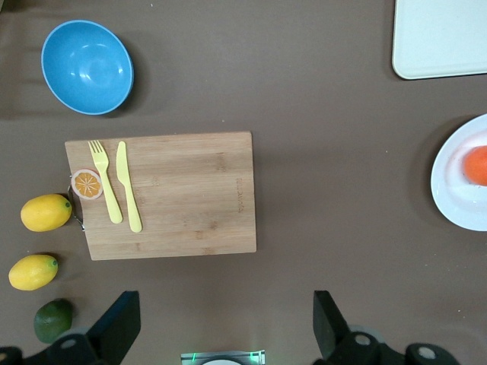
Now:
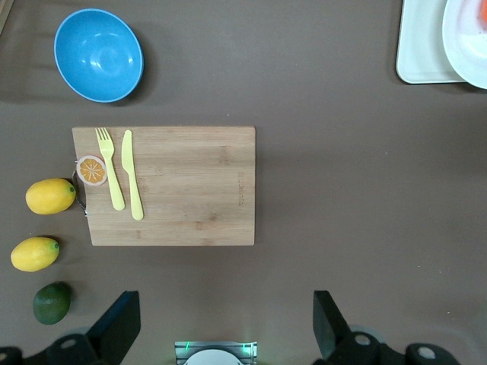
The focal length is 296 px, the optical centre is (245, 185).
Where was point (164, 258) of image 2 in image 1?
[166, 270]
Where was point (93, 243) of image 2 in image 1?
[93, 258]
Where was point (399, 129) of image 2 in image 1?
[398, 126]
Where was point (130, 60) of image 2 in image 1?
[120, 70]
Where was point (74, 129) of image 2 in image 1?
[66, 143]
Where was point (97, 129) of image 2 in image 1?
[89, 142]
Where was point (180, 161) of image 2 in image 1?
[177, 170]
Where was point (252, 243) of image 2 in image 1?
[254, 250]
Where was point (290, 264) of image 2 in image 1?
[294, 269]
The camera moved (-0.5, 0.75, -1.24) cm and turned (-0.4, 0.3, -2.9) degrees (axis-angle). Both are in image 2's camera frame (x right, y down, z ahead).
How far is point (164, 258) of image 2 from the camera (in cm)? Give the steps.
In image 1: (166, 270)
Lens distortion: small
Without the rotation = (166, 270) rotated by (0.4, -0.3, 2.9) degrees = (160, 264)
Shift in y = 264 − 258 = 6 px, too small to triangulate
Depth ≈ 61.8 cm
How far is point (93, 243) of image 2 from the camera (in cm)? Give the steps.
In image 1: (93, 258)
Lens distortion: small
Without the rotation = (93, 258) rotated by (0.4, -0.3, 2.9) degrees = (88, 248)
Shift in x = 88 − 93 = -5 px, too small to triangulate
Depth ≈ 59.5 cm
